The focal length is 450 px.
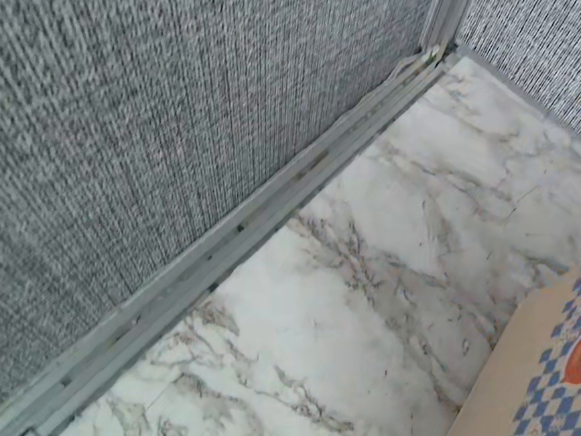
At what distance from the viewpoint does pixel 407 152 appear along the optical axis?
494 mm

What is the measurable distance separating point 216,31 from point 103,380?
10.22 inches

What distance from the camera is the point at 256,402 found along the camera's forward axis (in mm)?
363

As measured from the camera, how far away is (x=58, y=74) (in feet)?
0.922

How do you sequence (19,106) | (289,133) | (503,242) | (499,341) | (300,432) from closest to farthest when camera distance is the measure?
(19,106)
(300,432)
(499,341)
(503,242)
(289,133)

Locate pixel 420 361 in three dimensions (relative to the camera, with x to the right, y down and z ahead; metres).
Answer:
(0.117, 0.121, 0.383)

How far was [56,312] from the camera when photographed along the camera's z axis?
389 mm

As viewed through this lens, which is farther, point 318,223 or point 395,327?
point 318,223

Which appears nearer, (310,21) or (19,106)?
(19,106)

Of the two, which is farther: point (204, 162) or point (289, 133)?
point (289, 133)

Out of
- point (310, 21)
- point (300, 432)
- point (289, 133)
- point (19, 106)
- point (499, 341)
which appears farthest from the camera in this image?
point (289, 133)

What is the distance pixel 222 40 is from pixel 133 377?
244 mm

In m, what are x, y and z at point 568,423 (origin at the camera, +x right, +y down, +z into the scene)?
(0.147, 0.102, 0.208)

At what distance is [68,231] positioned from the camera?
0.352 m

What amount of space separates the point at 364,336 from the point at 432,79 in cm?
33.8

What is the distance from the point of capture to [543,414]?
0.779 ft

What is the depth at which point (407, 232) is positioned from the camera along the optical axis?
445mm

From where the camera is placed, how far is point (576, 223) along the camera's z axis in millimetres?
468

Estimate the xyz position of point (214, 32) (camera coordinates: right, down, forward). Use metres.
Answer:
(-0.049, -0.121, 0.344)

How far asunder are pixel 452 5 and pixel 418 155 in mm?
252

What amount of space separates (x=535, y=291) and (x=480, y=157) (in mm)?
178

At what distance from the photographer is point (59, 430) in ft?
1.186

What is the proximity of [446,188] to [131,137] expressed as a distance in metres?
0.307
